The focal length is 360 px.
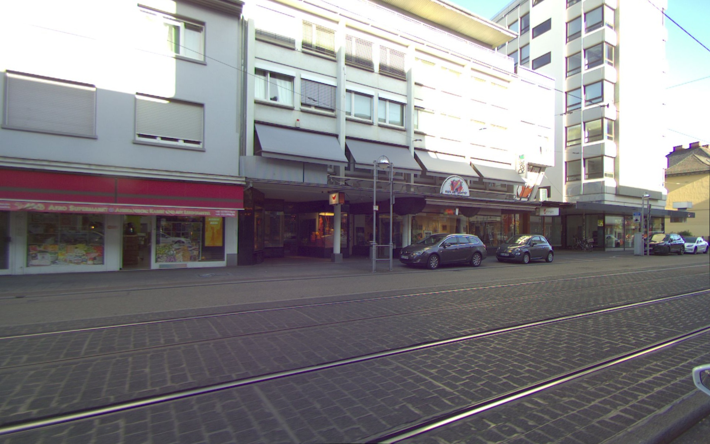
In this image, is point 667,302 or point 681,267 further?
point 681,267

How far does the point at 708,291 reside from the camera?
9.11 metres

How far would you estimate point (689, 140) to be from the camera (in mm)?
57881

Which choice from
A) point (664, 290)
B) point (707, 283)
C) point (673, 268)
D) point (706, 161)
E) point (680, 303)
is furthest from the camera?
point (706, 161)

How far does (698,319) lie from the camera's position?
6.06 metres

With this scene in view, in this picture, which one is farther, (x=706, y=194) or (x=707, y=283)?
(x=706, y=194)

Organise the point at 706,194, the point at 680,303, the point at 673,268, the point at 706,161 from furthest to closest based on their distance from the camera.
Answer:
the point at 706,161, the point at 706,194, the point at 673,268, the point at 680,303

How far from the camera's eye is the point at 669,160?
58.7m

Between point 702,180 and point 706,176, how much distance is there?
1.90ft

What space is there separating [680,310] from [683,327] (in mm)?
1667

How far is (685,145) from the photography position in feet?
192

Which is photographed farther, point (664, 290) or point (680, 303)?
point (664, 290)

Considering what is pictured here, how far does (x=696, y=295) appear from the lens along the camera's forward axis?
333 inches

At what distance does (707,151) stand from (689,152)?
181 inches

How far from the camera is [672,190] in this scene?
4693cm

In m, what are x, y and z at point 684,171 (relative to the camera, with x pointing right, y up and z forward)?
(40.99, 6.38, 45.65)

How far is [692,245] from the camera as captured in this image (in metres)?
31.1

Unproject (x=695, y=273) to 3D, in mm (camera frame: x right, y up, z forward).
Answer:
(11664, -1632, 12593)

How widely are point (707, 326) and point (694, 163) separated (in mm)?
55372

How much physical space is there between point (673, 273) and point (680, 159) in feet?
156

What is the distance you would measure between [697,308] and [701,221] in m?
52.1

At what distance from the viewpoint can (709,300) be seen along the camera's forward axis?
7.74 m

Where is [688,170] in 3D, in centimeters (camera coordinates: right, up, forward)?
(4102, 653, 4516)
